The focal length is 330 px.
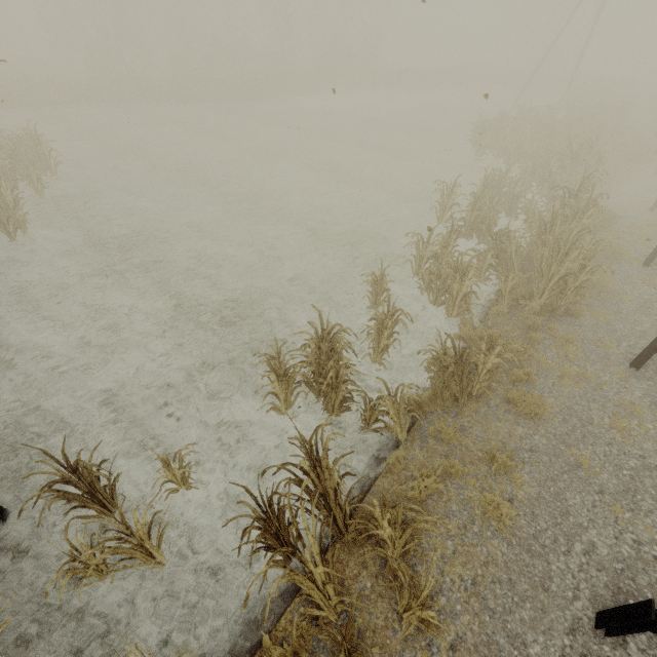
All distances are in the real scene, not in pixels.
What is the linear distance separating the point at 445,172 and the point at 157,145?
630 inches

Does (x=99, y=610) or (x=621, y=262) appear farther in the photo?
(x=621, y=262)

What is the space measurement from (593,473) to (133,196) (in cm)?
1637

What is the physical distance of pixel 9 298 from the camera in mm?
8320

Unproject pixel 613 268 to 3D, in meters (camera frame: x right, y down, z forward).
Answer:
(8.27, -1.74, 9.54)

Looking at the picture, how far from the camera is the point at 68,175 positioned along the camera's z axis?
48.1 feet

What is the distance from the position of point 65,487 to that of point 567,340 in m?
9.76

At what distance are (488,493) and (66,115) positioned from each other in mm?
32351

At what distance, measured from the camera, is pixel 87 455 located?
5488 millimetres

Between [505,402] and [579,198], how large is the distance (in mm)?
7310

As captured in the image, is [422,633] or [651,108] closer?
[422,633]

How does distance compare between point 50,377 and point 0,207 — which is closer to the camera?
point 50,377

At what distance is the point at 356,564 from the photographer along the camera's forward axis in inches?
166

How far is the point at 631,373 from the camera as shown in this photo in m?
6.61

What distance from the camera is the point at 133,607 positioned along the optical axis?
13.5 feet

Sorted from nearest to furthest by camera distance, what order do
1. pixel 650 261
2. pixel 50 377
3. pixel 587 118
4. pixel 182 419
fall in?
pixel 182 419 < pixel 50 377 < pixel 650 261 < pixel 587 118

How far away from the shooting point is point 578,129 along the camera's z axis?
750 inches

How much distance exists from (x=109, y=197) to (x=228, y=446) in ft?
40.9

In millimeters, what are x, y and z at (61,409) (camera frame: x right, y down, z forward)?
(-4967, 1497, 6102)

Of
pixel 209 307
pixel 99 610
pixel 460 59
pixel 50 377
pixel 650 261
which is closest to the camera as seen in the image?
pixel 99 610

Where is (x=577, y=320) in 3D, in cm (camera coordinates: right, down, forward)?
(590, -18, 778)

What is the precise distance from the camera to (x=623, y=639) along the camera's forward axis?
146 inches

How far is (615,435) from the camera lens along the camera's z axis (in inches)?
220
